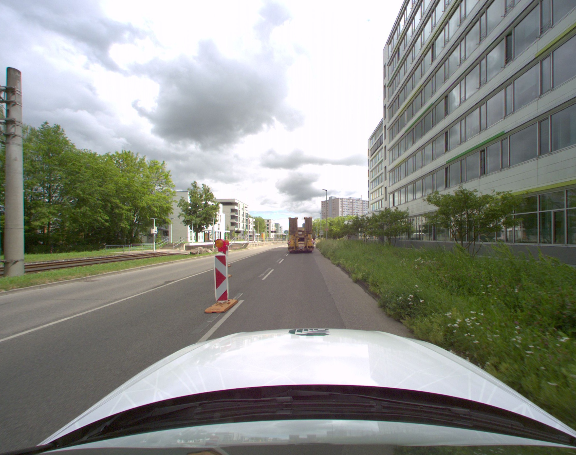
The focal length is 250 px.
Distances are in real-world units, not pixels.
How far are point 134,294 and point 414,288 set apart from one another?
7.57 metres

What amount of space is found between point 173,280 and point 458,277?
31.0ft

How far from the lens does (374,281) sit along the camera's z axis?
6.20 meters

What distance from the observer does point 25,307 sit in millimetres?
6264

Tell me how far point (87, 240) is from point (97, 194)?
24.2ft

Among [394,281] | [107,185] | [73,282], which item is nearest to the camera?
[394,281]

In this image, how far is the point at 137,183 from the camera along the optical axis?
4615cm

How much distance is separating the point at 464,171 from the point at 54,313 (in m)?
24.4

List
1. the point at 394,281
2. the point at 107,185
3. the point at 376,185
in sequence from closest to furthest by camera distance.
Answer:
the point at 394,281 < the point at 107,185 < the point at 376,185

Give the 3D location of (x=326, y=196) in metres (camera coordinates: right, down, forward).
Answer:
(5.71, -4.30, 35.33)

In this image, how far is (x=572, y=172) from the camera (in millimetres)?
11053

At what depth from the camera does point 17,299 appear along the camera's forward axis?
7.19 meters

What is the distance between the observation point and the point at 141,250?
3456 centimetres

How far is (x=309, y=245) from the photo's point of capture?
23197mm

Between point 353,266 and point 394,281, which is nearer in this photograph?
point 394,281

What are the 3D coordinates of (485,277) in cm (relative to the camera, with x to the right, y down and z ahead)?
(359, 89, 416)

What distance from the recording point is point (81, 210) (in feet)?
105

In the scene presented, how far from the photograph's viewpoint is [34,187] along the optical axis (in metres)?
31.2

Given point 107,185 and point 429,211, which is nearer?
point 429,211

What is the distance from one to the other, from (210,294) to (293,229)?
16558 millimetres

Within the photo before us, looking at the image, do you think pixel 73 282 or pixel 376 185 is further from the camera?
pixel 376 185

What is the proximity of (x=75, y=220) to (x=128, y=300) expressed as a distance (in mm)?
39165

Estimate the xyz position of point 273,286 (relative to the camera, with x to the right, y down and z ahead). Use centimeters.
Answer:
(-43, 182, 759)
